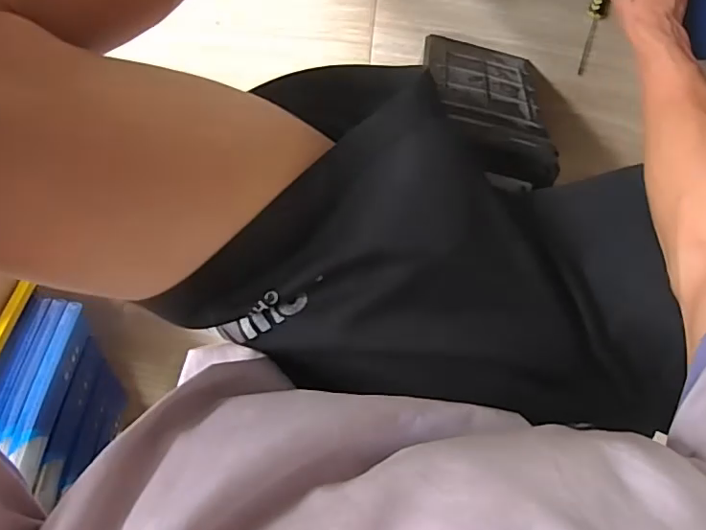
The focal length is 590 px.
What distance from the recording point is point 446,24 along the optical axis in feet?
1.894

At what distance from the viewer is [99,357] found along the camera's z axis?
86.2cm

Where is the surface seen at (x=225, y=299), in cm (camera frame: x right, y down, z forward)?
(-7.5, 2.0, 34.0)

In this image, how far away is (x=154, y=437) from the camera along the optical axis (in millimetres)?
252

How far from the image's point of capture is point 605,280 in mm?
411

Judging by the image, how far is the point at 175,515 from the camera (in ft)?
0.676

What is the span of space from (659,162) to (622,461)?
0.228m

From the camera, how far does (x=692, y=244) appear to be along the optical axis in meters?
0.314

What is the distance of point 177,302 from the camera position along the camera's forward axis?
1.122 ft

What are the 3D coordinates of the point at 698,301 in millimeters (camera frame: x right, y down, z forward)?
(196, 22, 294)

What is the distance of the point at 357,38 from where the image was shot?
0.600 meters

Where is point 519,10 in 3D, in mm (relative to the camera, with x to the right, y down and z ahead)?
(169, -266, 553)

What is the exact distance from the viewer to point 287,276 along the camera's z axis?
0.336 m
